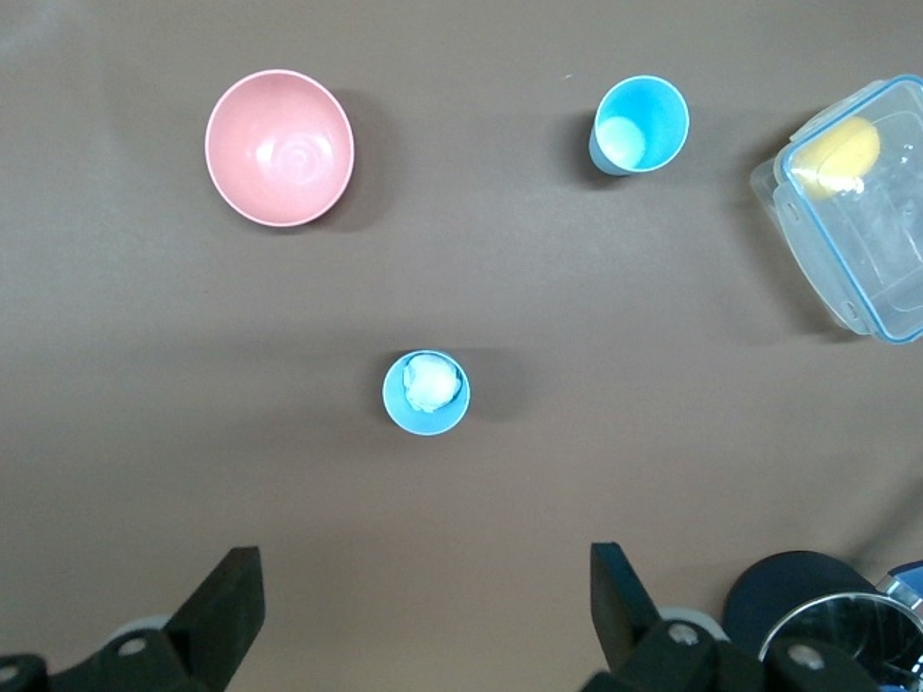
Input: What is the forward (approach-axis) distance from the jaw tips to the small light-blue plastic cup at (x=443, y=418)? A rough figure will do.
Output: Something like 14 inches.
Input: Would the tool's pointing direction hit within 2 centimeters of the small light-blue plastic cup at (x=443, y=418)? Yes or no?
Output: no
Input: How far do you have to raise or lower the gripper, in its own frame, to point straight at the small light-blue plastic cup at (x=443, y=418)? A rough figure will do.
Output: Move the gripper 2 inches down.
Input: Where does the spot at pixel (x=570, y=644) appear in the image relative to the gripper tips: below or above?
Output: In the image, the spot at pixel (x=570, y=644) is below the gripper tips.
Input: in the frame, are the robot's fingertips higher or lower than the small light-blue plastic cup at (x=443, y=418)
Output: The robot's fingertips are lower in the frame.
